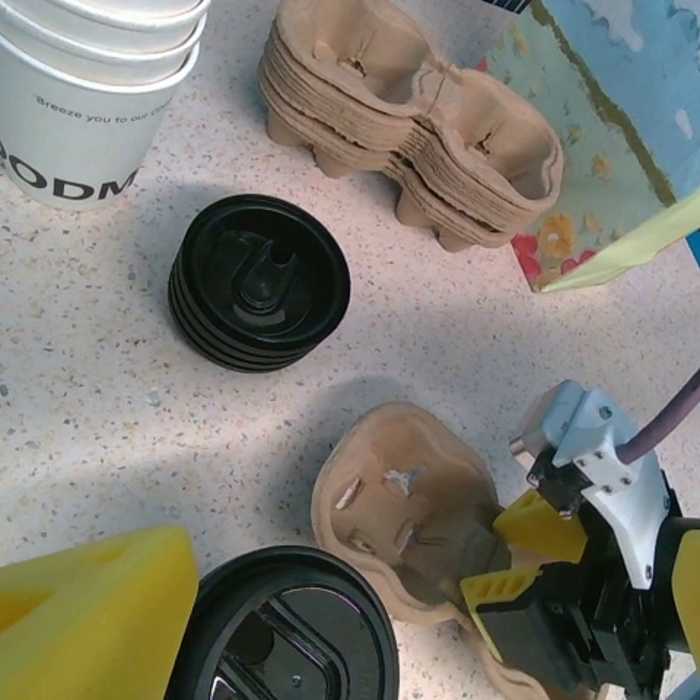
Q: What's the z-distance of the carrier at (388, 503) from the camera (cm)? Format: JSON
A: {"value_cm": 34.4}
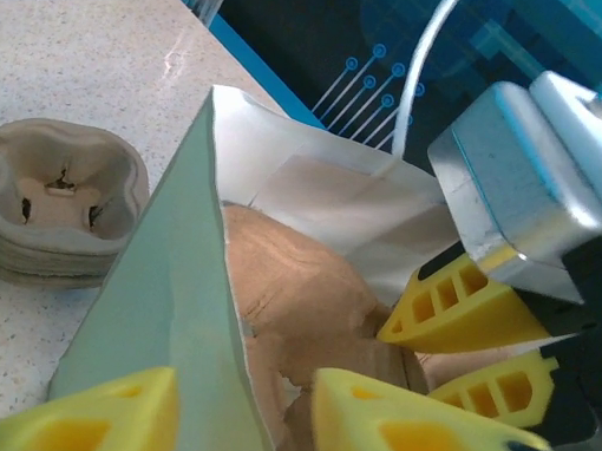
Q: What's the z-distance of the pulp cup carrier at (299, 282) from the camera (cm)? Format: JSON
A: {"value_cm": 18.5}
